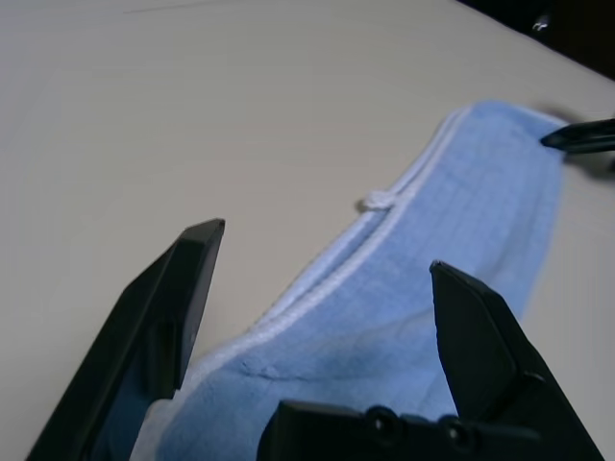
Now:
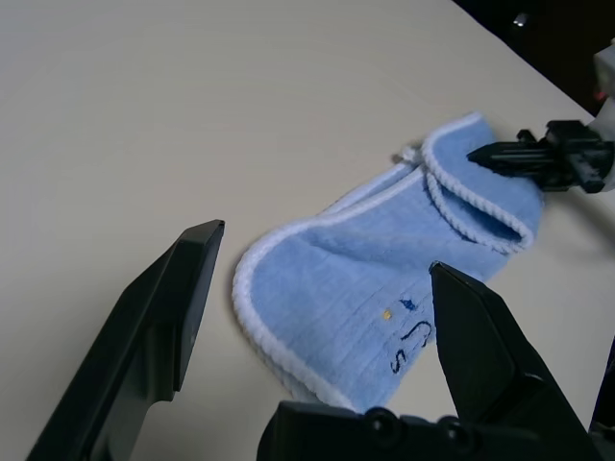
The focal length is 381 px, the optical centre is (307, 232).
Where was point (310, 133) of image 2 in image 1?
[246, 202]
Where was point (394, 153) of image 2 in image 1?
[359, 199]
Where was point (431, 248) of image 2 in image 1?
[419, 335]
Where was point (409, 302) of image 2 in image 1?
hidden
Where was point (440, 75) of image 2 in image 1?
[405, 86]
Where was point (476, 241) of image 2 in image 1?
hidden
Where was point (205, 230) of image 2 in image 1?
on the gripper
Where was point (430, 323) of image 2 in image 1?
hidden
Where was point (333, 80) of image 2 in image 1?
[273, 124]
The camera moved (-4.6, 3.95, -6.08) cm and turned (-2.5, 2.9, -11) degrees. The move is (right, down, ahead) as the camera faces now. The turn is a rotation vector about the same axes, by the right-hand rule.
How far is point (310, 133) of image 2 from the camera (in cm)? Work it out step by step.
In image 1: (246, 202)
Lens distortion: small
Corrected for the turn = (246, 202) rotated by (2.5, -2.9, 11) degrees = (234, 172)
Disparity in x = 234 - 310 = -76 px
Pixels from centre = 234 - 307 = -73 px
Depth = (focal length * move right - pixels from centre * move ahead) / disparity = (381 * (-4.6) - (-73) * (-6.08)) / (-76) = (-1752.6 - 443.84) / (-76) = -2196.44 / (-76) = 28.9 cm
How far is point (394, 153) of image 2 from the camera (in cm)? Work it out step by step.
In image 1: (359, 199)
Lens distortion: small
Corrected for the turn = (359, 199) rotated by (2.5, -2.9, 11) degrees = (347, 191)
Disparity in x = 347 - 394 = -47 px
Pixels from centre = 347 - 307 = 40 px
Depth = (focal length * move right - pixels from centre * move ahead) / disparity = (381 * (-4.6) - 40 * (-6.08)) / (-47) = (-1752.6 - (-243.2)) / (-47) = -1509.4 / (-47) = 32.1 cm
